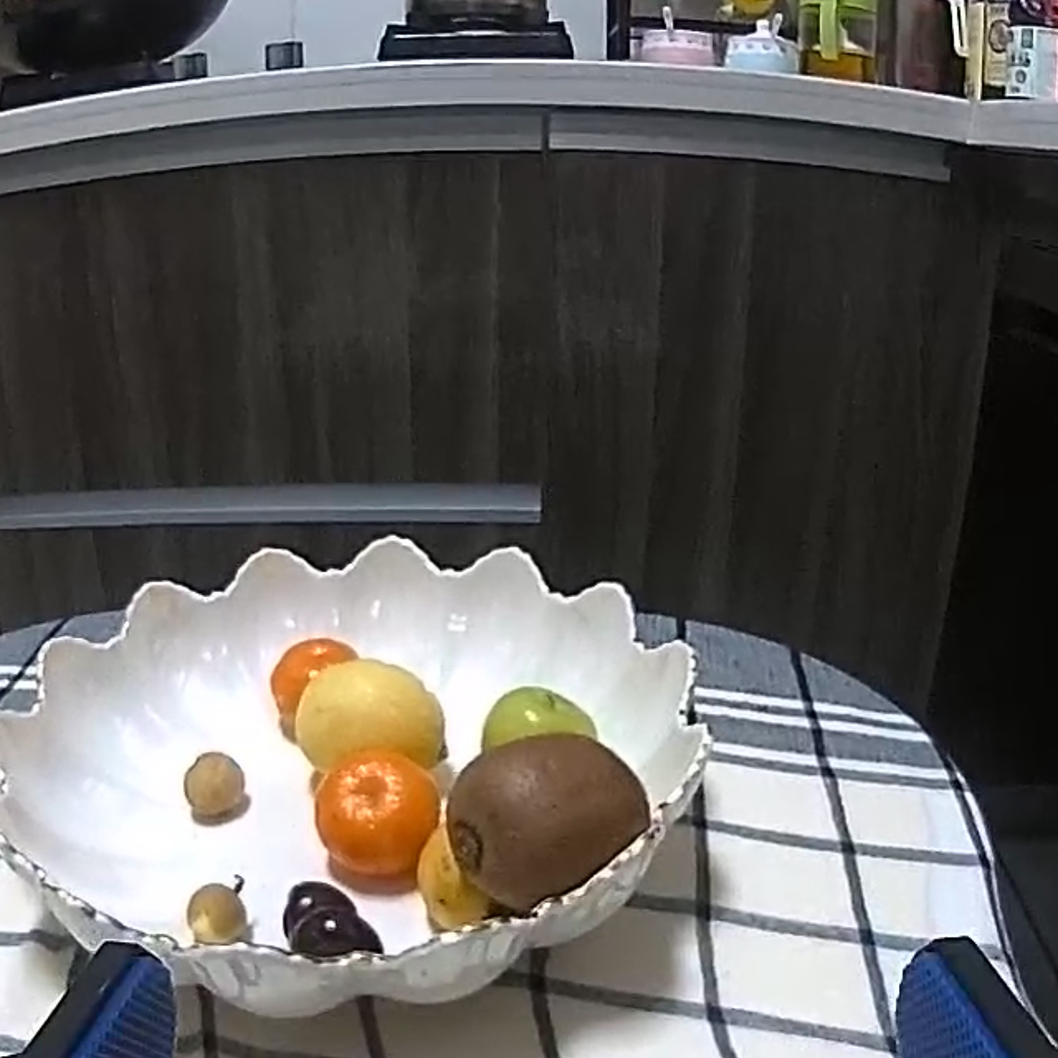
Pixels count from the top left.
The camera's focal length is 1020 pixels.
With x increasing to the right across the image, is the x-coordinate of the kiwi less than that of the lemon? No.
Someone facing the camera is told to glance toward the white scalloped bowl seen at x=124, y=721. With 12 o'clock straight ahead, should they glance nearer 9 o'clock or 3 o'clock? 3 o'clock.
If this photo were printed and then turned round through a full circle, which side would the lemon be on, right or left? Left.
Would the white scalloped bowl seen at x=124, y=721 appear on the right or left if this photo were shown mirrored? Right.
